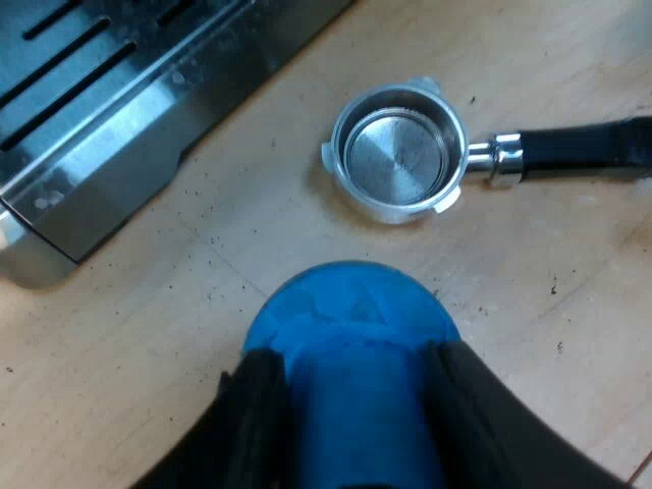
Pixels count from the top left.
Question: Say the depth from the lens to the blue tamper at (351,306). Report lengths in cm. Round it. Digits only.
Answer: 12

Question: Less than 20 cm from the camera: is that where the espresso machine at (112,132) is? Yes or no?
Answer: No.

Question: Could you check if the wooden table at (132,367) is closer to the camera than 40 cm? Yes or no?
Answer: Yes.

